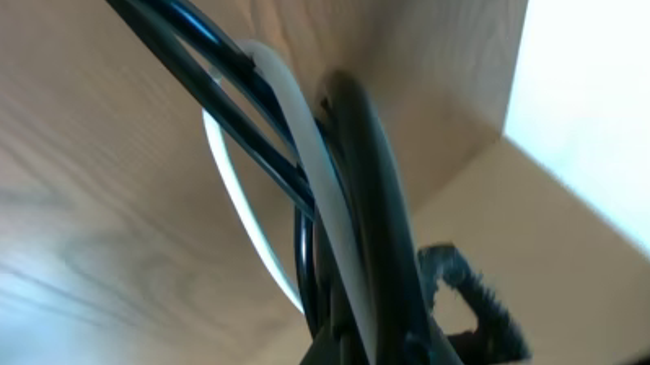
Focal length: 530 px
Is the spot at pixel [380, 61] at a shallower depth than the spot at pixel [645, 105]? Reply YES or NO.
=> YES
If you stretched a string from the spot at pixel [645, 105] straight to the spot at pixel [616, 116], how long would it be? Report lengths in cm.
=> 6.4 cm
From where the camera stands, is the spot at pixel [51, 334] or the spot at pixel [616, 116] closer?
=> the spot at pixel [51, 334]
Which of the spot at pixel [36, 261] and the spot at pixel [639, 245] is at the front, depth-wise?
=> the spot at pixel [36, 261]
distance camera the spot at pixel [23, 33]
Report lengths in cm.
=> 29.4 cm
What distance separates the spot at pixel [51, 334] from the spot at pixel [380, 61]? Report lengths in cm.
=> 40.0 cm
